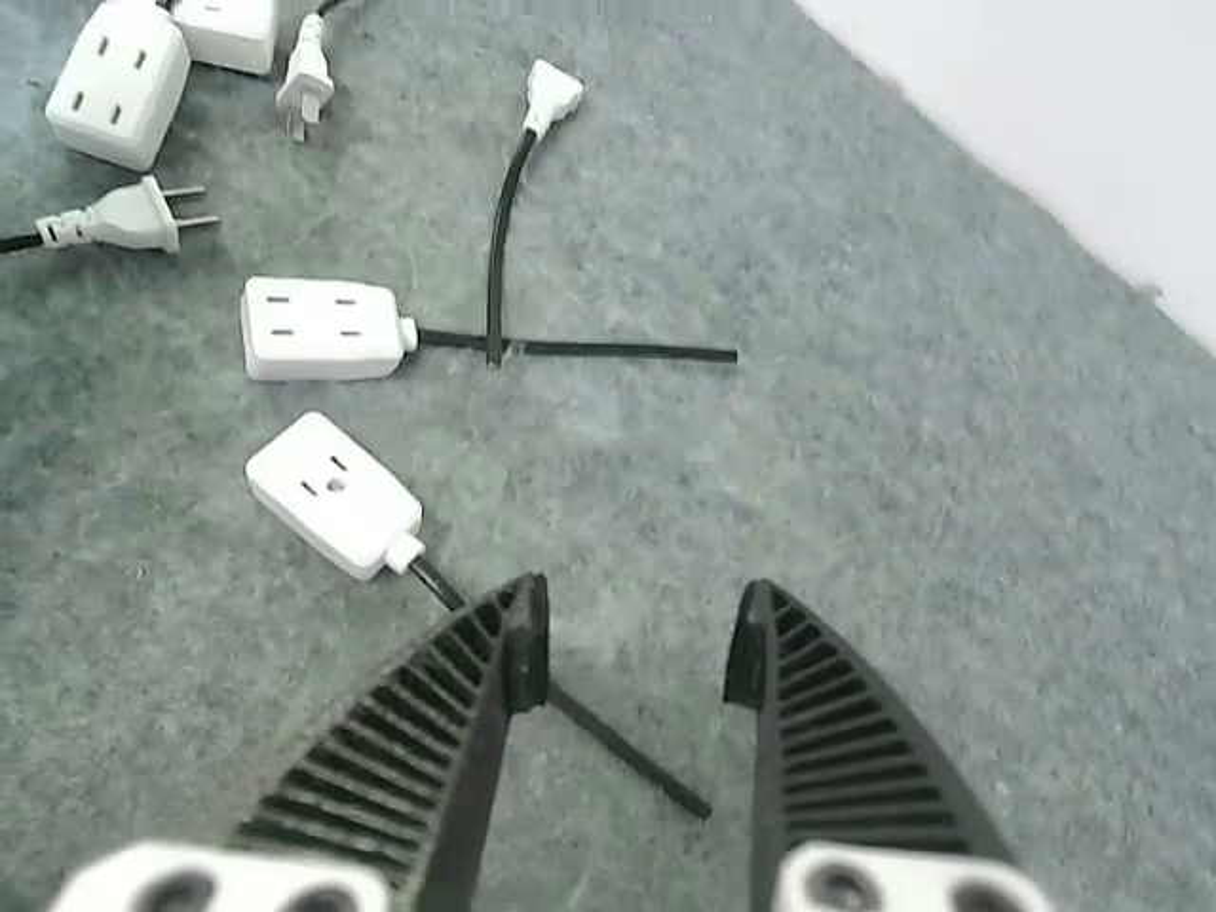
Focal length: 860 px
Okay, and how long is the single socket located at column 331, row 494? Around 5.6 cm.
Before I do anything, I need to know how wide the single socket located at column 331, row 494 is. Around 3.2 cm.
